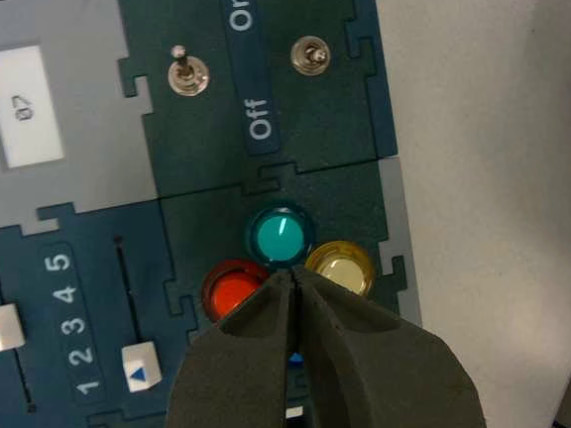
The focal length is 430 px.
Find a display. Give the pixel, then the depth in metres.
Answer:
[23, 108], 0.175 metres

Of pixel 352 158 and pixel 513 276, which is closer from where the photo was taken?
pixel 352 158

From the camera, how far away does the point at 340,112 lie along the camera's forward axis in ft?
0.622

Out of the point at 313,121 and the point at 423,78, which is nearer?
the point at 313,121

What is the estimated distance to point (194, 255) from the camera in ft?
0.620

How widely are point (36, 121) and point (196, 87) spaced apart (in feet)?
0.229

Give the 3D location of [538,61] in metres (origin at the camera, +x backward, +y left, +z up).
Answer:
(-0.284, -0.164, 0.099)

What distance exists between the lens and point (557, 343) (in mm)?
308

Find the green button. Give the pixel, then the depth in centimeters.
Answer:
(279,236), 18.5 centimeters

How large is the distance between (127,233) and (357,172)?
105 millimetres

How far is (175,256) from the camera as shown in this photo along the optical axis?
0.188 meters

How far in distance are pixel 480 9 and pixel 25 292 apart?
30.4 centimetres

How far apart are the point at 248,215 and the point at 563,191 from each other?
23.0 cm

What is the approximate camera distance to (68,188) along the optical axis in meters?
0.180

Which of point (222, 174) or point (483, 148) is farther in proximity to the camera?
point (483, 148)

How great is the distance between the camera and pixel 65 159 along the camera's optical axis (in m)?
0.179

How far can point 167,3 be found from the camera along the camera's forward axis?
176mm

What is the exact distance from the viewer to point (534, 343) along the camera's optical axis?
1.005 feet

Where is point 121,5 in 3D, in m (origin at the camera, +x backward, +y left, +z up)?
(-0.174, 0.068, 0.087)
